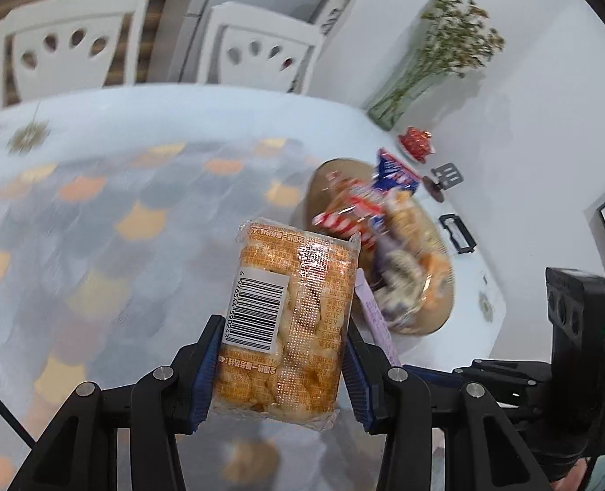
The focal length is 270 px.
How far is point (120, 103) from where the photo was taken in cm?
33.2

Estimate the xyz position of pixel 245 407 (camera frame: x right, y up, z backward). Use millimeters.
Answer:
(-19, -58, -84)

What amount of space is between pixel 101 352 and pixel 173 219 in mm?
159

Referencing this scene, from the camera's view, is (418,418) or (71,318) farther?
(71,318)

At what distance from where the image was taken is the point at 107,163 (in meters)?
0.27

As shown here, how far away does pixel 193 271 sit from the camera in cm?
25.8

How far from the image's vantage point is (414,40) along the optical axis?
1.884 feet

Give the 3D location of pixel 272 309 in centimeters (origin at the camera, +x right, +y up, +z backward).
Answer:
(-1.1, -2.3, -9.7)

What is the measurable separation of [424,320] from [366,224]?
14.2 cm

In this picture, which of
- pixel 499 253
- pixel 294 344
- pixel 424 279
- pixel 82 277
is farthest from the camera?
pixel 499 253

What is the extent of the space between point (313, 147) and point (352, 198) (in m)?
0.24

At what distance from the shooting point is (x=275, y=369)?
0.294 feet

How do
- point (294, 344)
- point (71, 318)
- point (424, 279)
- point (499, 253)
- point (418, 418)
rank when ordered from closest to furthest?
point (418, 418), point (294, 344), point (71, 318), point (424, 279), point (499, 253)

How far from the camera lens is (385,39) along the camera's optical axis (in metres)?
0.58

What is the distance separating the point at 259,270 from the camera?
0.10 metres

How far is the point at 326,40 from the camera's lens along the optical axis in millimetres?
712

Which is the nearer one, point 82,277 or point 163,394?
point 163,394

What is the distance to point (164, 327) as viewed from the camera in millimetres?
215

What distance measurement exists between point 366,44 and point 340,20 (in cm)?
14.6

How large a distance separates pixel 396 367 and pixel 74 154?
40.4 cm

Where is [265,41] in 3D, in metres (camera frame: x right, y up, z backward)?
(-0.082, 0.531, -0.557)

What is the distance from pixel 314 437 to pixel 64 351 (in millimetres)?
252
